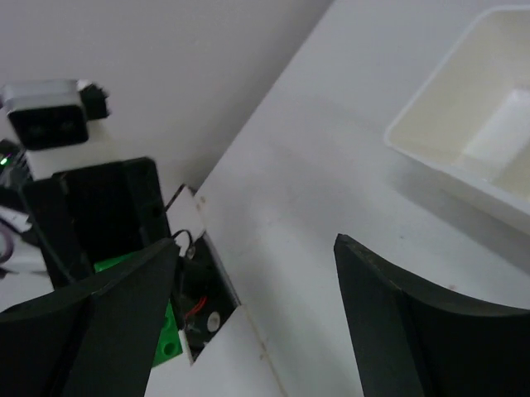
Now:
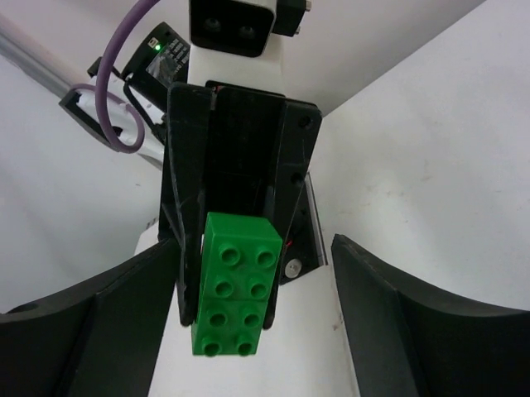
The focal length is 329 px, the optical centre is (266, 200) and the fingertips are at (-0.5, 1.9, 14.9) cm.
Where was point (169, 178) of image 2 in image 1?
[51, 259]
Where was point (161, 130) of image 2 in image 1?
[31, 234]
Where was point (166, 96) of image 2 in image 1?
[18, 196]
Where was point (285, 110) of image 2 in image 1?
[125, 168]
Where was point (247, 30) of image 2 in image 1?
[67, 124]
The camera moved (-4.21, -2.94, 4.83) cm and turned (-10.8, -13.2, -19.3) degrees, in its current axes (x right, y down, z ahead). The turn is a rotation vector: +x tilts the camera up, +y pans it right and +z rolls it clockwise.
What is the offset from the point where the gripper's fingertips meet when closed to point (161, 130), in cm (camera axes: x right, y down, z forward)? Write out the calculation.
Same point in image 1: (31, 234)
Lens distortion: small, but there's too little parallax to triangulate reliably
Depth ≈ 33.6 cm
Right of the camera ≈ -10.9 cm
Down from the camera ≈ -7.3 cm
Offset = (right, down, depth) - fingertips = (-10.9, -7.3, 33.6) - (-0.5, 1.9, 14.9) = (-10.4, -9.2, 18.7) cm
Between the fingers? no
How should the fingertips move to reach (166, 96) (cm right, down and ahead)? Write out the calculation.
Same point in image 1: (18, 196)
Lens distortion: small, but there's too little parallax to triangulate reliably
Depth ≈ 25.5 cm
Right of the camera ≈ -7.9 cm
Down from the camera ≈ -8.2 cm
Offset = (right, down, depth) - fingertips = (-7.9, -8.2, 25.5) - (-0.5, 1.9, 14.9) = (-7.4, -10.1, 10.6) cm
Between the fingers? no
